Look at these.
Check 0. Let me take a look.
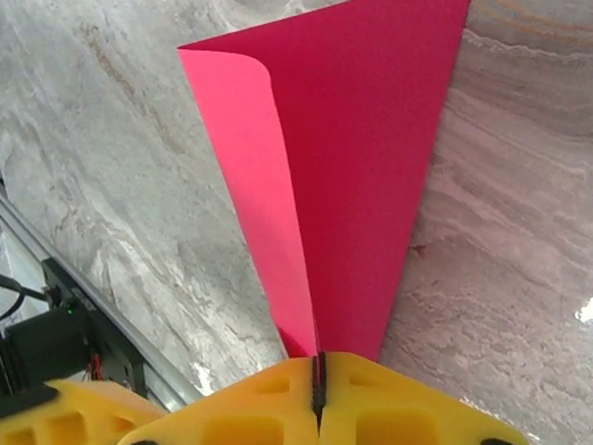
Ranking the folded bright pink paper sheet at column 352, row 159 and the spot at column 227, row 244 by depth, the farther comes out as the spot at column 227, row 244.
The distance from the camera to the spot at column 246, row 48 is 4.5 inches.
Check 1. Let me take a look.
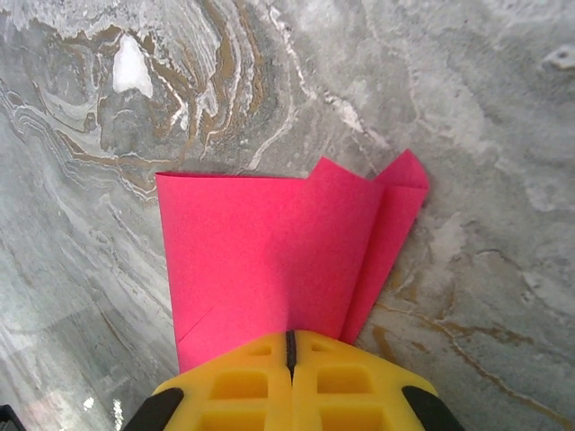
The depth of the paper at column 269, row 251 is 3.6 inches.
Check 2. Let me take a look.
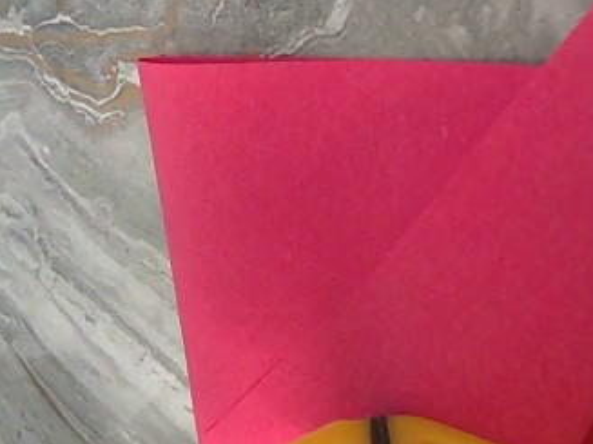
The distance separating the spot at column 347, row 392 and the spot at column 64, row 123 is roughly 2.6 inches.
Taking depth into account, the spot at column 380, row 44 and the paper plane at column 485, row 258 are 1.0 inches apart.
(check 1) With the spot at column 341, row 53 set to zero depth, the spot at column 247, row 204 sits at 0.8 inches.
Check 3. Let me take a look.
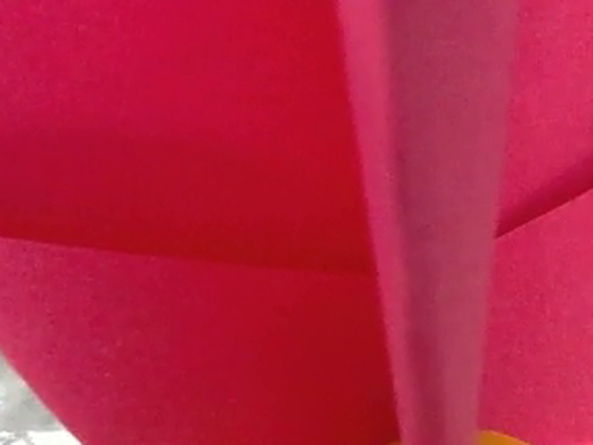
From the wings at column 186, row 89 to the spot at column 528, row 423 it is 1.9 inches.
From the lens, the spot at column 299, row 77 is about 2.8 inches away.
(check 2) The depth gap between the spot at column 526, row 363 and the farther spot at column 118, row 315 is 2.2 inches.
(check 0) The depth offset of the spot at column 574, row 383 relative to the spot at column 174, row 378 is -9.2 inches.
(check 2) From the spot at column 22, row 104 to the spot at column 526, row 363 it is 3.8 inches.
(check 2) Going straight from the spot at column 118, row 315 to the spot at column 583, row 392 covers 3.4 inches.
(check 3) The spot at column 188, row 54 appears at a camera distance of 2.8 inches.
